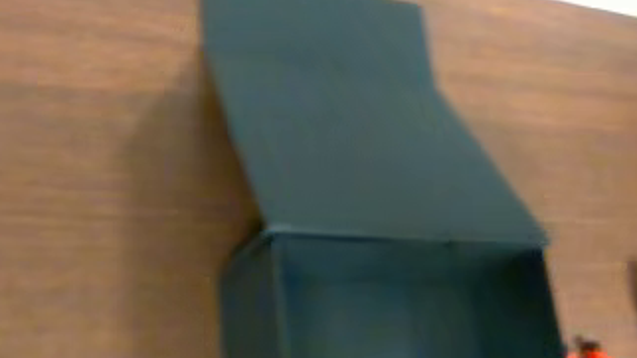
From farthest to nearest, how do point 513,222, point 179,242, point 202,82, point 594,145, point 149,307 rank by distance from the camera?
point 594,145 → point 202,82 → point 513,222 → point 179,242 → point 149,307

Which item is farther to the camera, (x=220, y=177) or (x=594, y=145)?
(x=594, y=145)

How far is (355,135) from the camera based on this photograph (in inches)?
17.03

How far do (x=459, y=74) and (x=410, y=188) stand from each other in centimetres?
19.8

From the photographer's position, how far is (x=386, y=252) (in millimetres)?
384

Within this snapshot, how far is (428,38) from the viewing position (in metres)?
0.57

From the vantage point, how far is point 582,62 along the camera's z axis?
0.66m

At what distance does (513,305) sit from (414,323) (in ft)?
0.22

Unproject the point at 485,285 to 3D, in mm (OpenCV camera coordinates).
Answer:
(119, 77, 461)

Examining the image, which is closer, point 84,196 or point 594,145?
point 84,196

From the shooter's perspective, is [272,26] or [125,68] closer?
[125,68]

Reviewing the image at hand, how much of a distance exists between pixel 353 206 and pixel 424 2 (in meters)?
0.28

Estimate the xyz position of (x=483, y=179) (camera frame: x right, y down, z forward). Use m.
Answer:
(0.113, 0.001, 0.451)

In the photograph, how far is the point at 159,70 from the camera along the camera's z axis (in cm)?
43.5

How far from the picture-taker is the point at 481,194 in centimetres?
43.3

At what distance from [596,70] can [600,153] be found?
9.8cm

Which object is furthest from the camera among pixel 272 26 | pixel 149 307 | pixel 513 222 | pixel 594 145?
pixel 594 145

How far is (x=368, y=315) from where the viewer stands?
43.1 centimetres

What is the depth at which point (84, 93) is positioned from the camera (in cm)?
40.4

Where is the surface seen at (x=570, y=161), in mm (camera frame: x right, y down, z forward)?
(226, -15, 590)

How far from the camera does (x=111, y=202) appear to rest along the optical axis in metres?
0.38

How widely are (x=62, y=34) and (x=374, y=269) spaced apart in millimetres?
251
